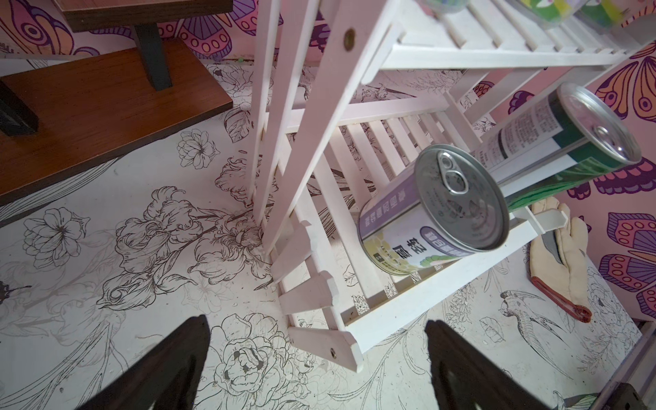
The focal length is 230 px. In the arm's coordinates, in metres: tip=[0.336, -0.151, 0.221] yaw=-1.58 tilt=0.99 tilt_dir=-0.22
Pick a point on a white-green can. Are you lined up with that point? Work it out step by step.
White-green can: pixel (433, 209)
Spot straight below the gripper: (265, 332)
Error right in the picture ≈ 0.074 m
Error up in the picture ≈ 0.062 m
Picture right, in the arm's axes = (cos(yaw), sin(yaw)) = (cos(-1.58), sin(-1.58)) = (-0.009, -1.000)
Picture up, in the arm's axes = (-sin(yaw), cos(yaw)) = (1.000, -0.009)
Move = error right × picture right + error up × picture up = 0.074 × (-0.009, -1.000) + 0.062 × (1.000, -0.009) = (0.061, -0.075) m
Target = tip + move = (0.336, -0.151) + (0.061, -0.075) = (0.397, -0.226) m
Distance to move = √(0.061² + (-0.075)²) = 0.097 m
Lined up (within 0.02 m)? 0.097 ≥ 0.02, so no
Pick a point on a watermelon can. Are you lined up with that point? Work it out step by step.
Watermelon can: pixel (568, 142)
Spot straight below the gripper: (265, 332)
Error right in the picture ≈ 0.185 m
Error up in the picture ≈ 0.114 m
Picture right, in the arm's axes = (cos(yaw), sin(yaw)) = (cos(-1.58), sin(-1.58)) = (-0.009, -1.000)
Picture up, in the arm's axes = (-sin(yaw), cos(yaw)) = (1.000, -0.009)
Move = error right × picture right + error up × picture up = 0.185 × (-0.009, -1.000) + 0.114 × (1.000, -0.009) = (0.112, -0.186) m
Target = tip + move = (0.336, -0.151) + (0.112, -0.186) = (0.448, -0.337) m
Distance to move = √(0.112² + (-0.186)²) = 0.217 m
Lined up (within 0.02 m)? 0.217 ≥ 0.02, so no
